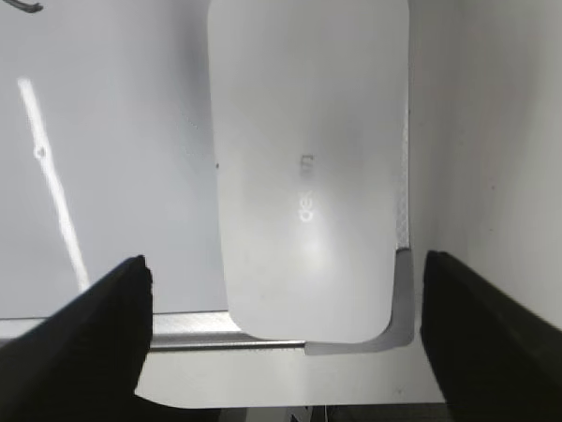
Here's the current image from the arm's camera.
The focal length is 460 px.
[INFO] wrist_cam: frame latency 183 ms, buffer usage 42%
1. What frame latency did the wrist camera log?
The logged frame latency was 183 ms.
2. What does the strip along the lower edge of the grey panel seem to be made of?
Shiny metal, perhaps aluminium
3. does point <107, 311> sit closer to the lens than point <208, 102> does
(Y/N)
Y.
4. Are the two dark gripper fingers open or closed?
Open
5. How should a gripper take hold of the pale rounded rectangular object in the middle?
Grip its two long sides
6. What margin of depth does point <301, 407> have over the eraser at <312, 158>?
About 3.7 inches.
